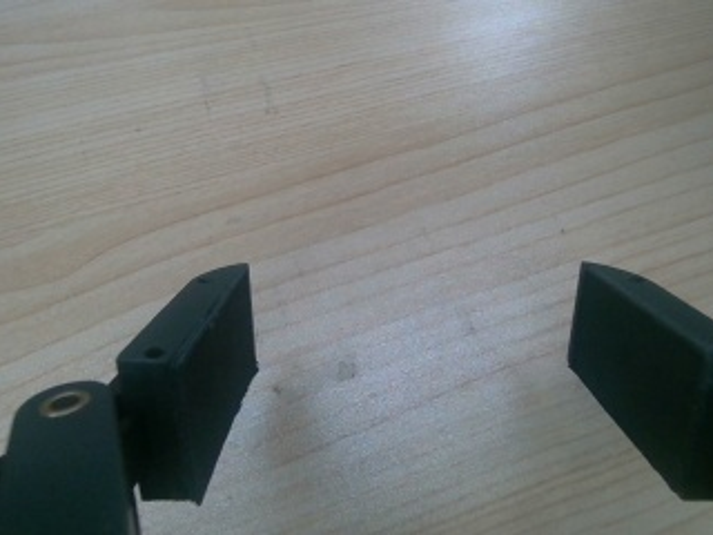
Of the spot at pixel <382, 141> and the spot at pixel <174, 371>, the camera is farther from the spot at pixel <382, 141>.
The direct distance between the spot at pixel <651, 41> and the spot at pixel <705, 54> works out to 0.018 m.
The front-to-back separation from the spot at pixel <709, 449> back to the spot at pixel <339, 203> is 0.079 m.
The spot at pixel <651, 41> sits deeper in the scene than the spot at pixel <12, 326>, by 0.041 m.
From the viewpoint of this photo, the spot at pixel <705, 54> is 0.170 m away.
